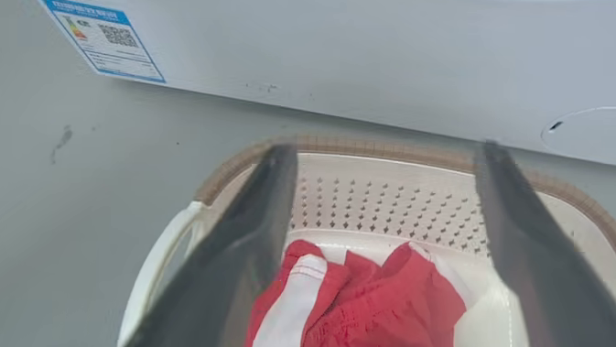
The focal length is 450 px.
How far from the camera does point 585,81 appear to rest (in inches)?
12.31

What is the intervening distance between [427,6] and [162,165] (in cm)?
31.9

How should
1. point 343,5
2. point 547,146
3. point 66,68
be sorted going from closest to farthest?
point 343,5, point 547,146, point 66,68

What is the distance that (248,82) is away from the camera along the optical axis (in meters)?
0.442

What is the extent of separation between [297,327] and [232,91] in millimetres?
237

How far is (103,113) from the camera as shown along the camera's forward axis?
20.18 inches

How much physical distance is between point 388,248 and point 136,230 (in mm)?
238

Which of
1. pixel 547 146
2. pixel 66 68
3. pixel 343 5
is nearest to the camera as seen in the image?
pixel 343 5

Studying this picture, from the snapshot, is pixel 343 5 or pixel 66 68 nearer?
pixel 343 5

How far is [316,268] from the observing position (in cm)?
37.3

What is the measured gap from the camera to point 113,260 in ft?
1.497

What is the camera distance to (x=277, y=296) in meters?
0.359

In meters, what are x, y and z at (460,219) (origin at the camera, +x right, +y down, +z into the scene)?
(0.125, 0.039, 0.362)

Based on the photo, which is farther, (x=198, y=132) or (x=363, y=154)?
(x=198, y=132)

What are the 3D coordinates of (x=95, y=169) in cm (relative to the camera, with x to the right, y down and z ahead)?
(-20.7, -0.5, 49.1)

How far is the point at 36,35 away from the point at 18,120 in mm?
109

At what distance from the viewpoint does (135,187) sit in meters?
0.482

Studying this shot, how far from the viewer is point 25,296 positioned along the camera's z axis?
0.451m

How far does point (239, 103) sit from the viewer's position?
0.504 m

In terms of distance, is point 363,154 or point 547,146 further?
point 547,146

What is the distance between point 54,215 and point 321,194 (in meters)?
0.269

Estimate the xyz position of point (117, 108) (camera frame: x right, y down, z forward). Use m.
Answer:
(-0.198, -0.070, 0.514)

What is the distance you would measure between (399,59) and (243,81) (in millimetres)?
162
